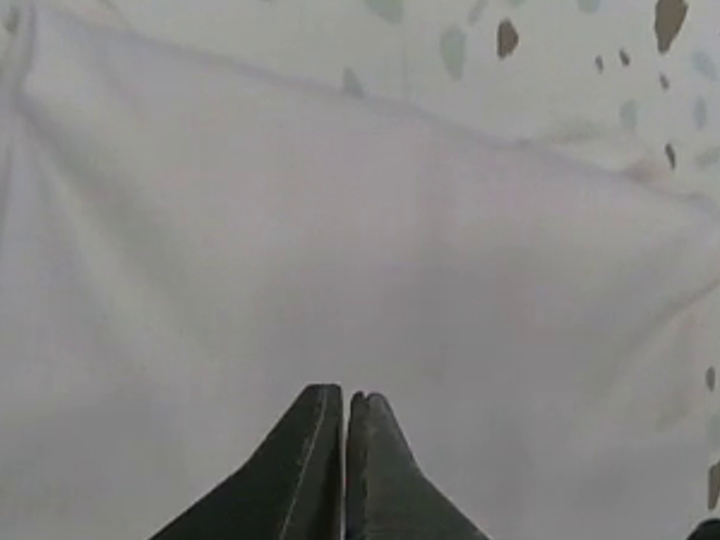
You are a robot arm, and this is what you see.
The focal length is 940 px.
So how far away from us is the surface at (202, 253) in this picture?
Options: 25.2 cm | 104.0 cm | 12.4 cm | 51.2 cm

25.2 cm

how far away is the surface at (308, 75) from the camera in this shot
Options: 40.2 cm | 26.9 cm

26.9 cm

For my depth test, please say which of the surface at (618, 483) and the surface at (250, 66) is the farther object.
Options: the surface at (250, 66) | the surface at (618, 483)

the surface at (618, 483)

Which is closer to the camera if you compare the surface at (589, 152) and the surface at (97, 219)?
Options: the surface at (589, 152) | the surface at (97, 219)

the surface at (97, 219)

